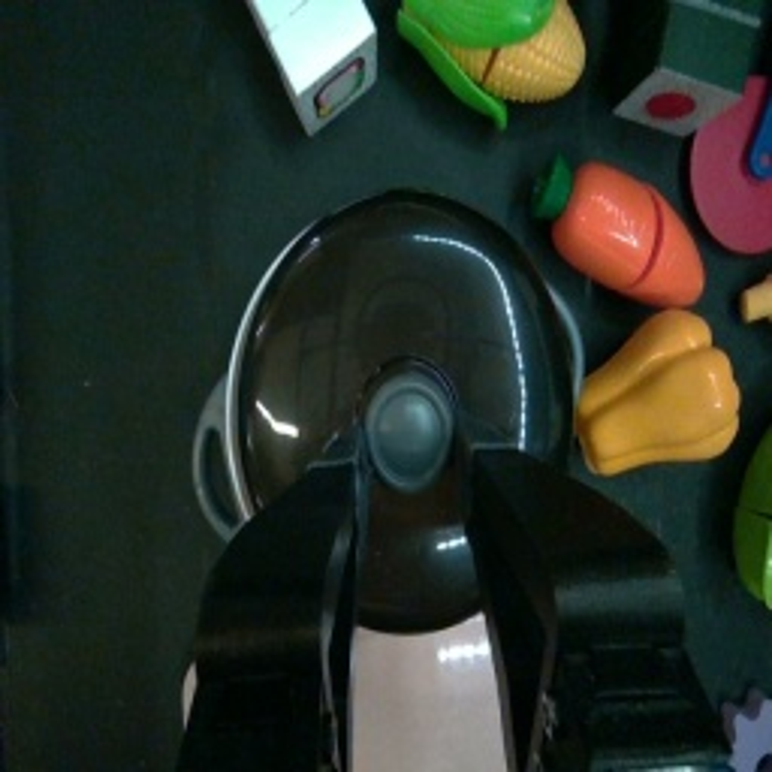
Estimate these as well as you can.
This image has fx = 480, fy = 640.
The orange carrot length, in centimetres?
7.9 cm.
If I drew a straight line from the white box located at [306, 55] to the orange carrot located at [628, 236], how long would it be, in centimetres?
15.0 cm.
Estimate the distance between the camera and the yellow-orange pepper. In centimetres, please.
19.3 cm.
